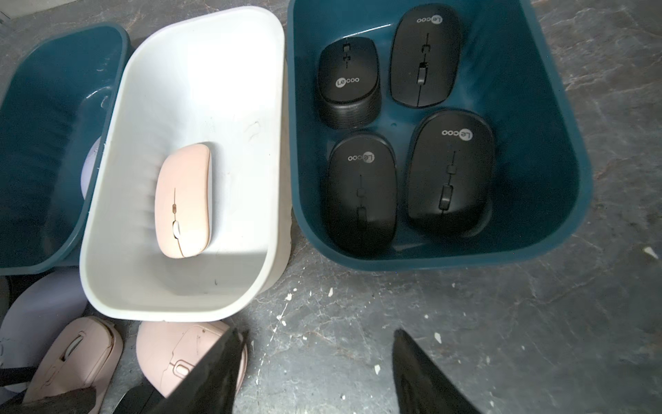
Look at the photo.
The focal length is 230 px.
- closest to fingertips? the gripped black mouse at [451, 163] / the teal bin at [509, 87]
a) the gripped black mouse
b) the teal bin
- a
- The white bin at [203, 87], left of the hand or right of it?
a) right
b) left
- b
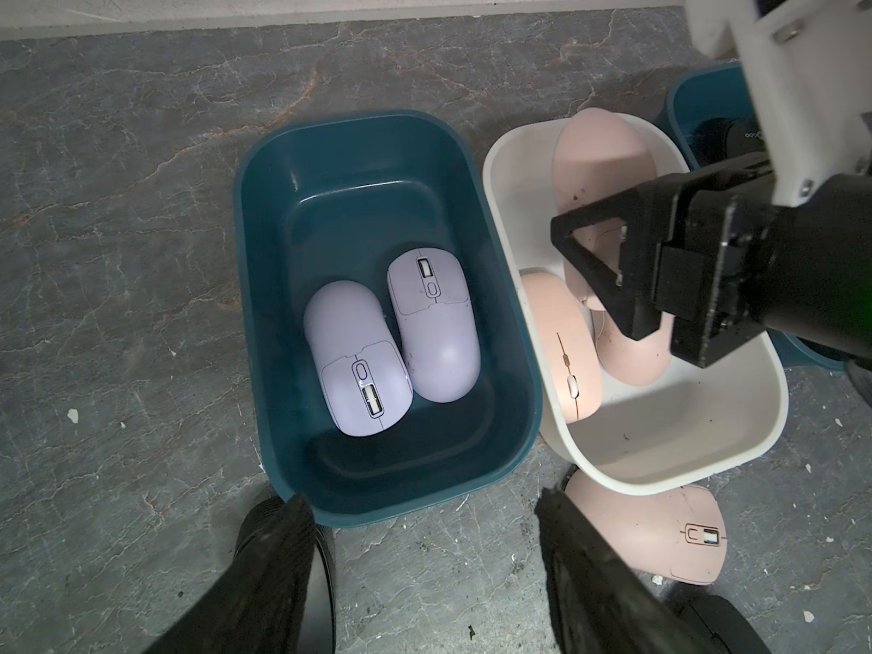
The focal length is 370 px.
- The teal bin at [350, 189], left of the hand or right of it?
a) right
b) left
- b
